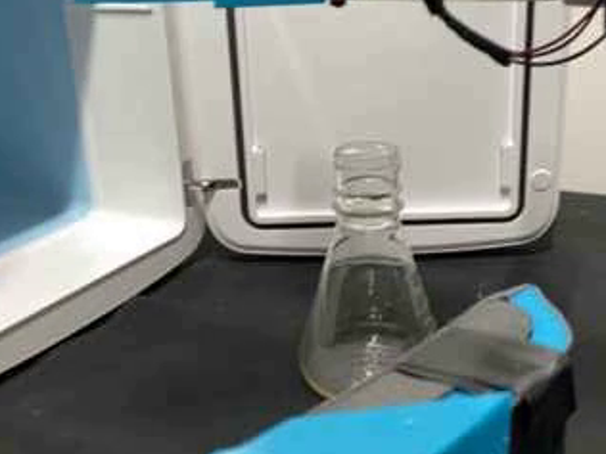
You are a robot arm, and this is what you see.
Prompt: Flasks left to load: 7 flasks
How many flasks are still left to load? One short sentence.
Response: There are 7 flasks left to load.

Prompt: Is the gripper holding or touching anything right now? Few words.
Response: Nothing clearly held

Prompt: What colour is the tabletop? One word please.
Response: Black

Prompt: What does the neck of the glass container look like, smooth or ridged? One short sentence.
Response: The neck has raised rings around it.

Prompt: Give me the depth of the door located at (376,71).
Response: 0.629 m

